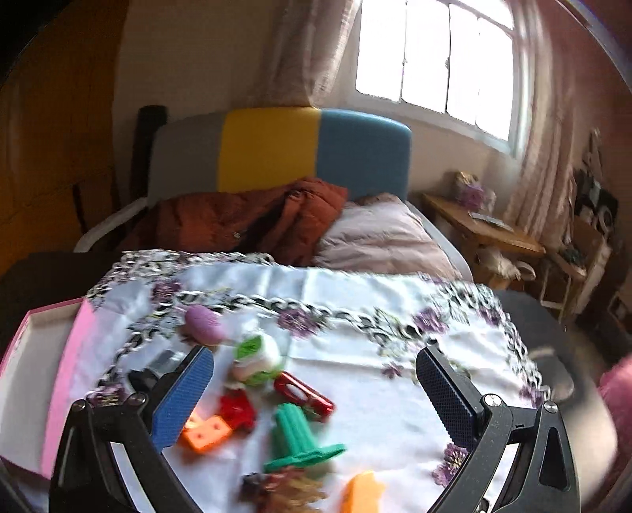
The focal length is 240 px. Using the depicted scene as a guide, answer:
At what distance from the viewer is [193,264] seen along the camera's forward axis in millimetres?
422

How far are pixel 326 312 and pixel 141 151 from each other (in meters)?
1.199

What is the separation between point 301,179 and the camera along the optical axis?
72.6 cm

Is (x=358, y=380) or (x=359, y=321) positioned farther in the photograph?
(x=359, y=321)

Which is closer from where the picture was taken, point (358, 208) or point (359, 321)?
point (359, 321)

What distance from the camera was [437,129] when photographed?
98.3 cm

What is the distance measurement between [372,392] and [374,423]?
41mm

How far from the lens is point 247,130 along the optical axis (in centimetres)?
78.2

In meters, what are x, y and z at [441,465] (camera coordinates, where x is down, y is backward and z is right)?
(0.193, -0.165, 0.129)

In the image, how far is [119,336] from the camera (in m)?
0.257

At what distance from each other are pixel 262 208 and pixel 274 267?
0.294 metres

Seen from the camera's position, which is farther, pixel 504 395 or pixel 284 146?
pixel 284 146

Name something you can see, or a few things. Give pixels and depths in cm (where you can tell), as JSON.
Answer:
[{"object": "side table", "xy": [482, 229], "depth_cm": 74.5}, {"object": "green spool", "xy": [296, 438], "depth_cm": 17.1}, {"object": "pink box", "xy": [63, 355]}, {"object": "orange block", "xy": [205, 432], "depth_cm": 16.9}, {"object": "white-green pot", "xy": [257, 359], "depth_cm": 22.1}]

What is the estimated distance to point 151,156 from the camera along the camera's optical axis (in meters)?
0.806

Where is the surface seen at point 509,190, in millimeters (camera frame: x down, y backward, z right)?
(-523, -1060, 1189)

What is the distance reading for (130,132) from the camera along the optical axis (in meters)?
0.914

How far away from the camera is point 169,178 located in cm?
83.4

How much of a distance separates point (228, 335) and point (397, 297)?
0.899 ft
